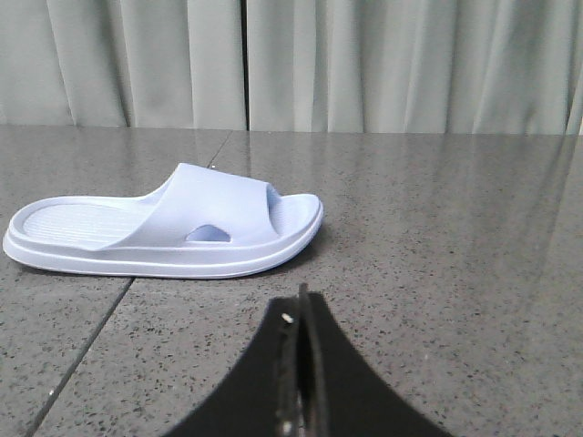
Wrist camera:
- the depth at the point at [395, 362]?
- Around 24.0 cm
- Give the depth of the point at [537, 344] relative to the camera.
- Around 25.5 cm
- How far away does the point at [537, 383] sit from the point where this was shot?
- Around 22.7 cm
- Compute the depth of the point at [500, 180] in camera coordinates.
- Around 51.6 cm
